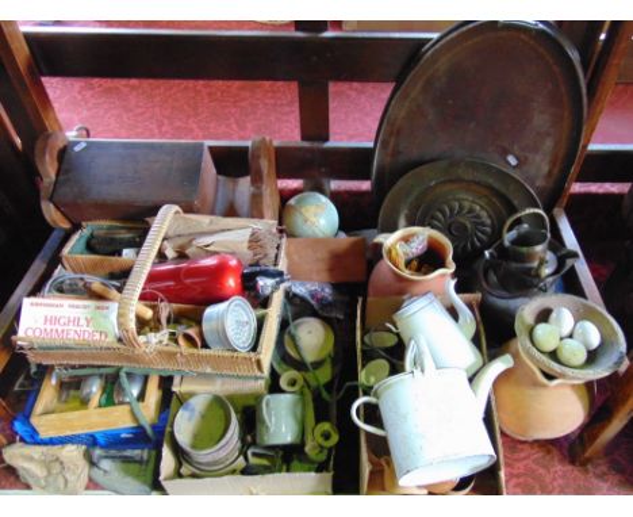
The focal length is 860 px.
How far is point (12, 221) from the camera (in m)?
1.78
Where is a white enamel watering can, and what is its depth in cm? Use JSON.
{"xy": [434, 418], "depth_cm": 126.0}
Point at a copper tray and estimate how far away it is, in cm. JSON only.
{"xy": [488, 106], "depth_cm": 153.7}
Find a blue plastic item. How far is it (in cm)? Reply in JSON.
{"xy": [91, 439], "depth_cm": 153.1}
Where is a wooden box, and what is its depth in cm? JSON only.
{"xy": [133, 179], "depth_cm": 155.4}
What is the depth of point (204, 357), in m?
1.36
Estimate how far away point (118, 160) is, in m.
1.58
